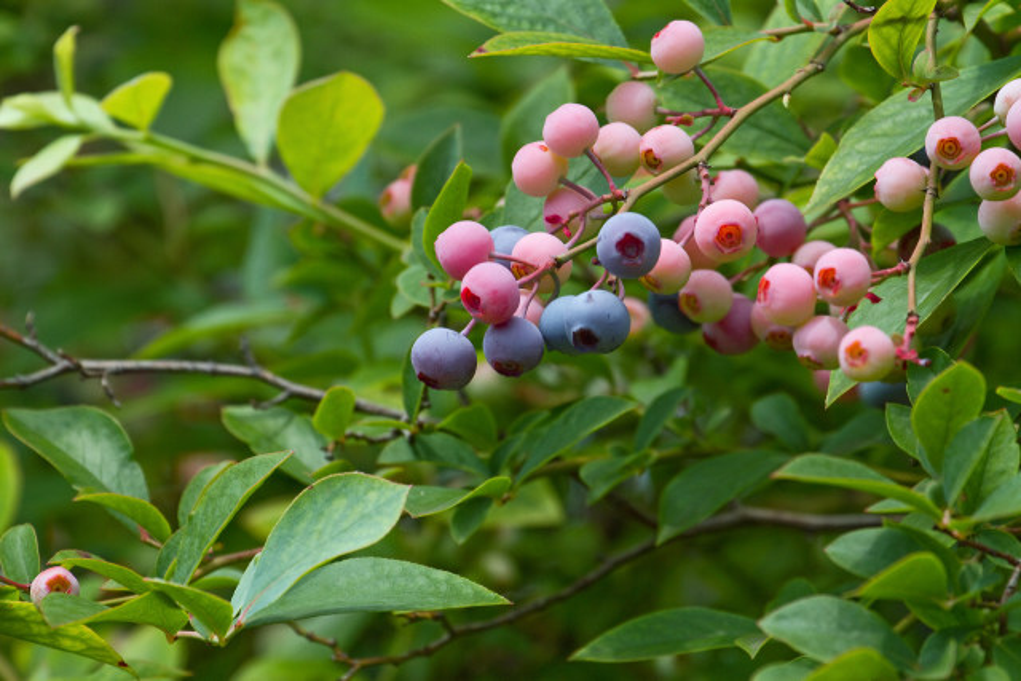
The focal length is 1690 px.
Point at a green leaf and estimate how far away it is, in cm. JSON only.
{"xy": [377, 590], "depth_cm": 27.6}
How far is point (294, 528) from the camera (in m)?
0.275
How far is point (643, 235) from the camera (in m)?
0.276
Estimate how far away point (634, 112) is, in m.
0.315
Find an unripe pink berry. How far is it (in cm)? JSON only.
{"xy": [726, 230], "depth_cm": 28.7}
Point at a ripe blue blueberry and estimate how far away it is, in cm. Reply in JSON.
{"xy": [629, 246], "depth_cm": 27.7}
